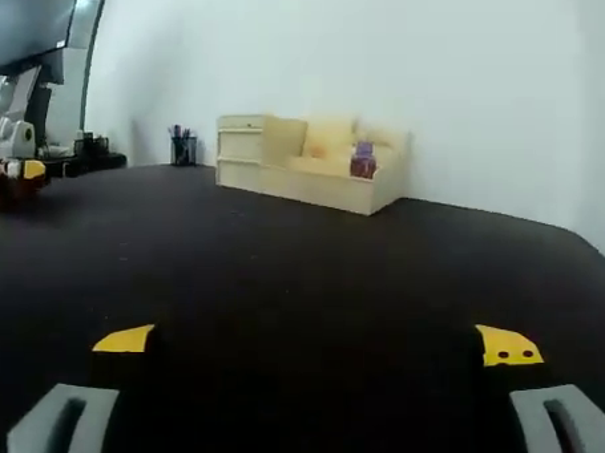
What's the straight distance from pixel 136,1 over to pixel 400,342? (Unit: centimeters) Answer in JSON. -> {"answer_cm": 209.0}
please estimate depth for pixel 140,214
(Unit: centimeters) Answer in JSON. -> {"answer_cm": 33.7}
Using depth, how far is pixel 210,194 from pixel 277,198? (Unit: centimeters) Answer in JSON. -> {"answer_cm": 12.2}
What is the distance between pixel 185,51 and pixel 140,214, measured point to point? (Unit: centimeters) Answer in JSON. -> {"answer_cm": 89.7}
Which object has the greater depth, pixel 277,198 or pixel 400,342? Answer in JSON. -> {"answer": "pixel 277,198"}
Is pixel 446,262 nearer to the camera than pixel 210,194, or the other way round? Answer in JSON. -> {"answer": "pixel 446,262"}
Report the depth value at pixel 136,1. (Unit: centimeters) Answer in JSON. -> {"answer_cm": 111.7}
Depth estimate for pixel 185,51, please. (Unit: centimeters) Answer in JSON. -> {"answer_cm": 88.3}
